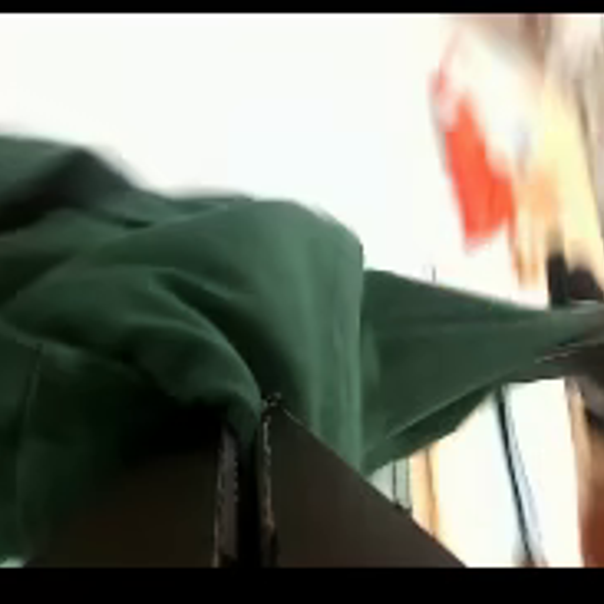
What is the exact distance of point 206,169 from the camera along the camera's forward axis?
0.667 meters

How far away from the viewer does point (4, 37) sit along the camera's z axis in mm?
488

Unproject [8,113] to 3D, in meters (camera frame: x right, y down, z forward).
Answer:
(-0.182, -0.117, 0.483)

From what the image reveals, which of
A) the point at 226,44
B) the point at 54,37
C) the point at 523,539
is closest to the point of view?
the point at 54,37

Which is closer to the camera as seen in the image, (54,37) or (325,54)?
(54,37)

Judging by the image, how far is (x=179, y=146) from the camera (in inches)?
25.20

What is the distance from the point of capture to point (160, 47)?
25.21 inches

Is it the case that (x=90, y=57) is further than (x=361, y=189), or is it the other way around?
(x=361, y=189)

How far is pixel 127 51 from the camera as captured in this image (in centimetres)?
59.9

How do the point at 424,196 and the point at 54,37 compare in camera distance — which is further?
the point at 424,196

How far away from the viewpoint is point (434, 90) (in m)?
1.287

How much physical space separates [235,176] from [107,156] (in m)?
0.171

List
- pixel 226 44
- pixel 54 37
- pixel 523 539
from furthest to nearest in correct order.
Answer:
1. pixel 523 539
2. pixel 226 44
3. pixel 54 37

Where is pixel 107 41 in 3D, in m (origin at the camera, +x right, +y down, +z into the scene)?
(-0.144, -0.193, 0.578)

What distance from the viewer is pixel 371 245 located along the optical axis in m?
0.929

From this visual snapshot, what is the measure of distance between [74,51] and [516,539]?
2.718 ft

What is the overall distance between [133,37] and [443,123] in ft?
2.538

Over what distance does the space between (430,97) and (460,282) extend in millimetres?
309

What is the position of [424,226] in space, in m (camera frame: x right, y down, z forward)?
(0.167, -0.104, 1.102)

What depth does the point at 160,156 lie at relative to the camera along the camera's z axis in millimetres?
615

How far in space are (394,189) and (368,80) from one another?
14.8 centimetres

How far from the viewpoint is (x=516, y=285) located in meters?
1.372

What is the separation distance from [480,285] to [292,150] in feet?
1.742
